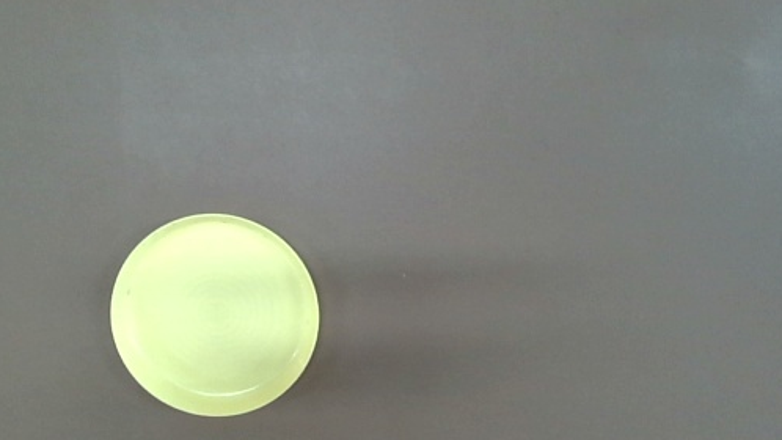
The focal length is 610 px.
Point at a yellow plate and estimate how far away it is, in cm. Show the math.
Position in the image: (212, 304)
Edges: (112, 315), (317, 315)
Span in pixels = 317 - 112 = 205 px
Actual span ~ 18.4 cm
Depth = focal length * actual span / span in pixels = 610 * 18.4 / 205 = 54.8 cm
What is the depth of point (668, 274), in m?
0.552
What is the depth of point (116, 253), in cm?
54.9
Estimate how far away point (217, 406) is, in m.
0.557
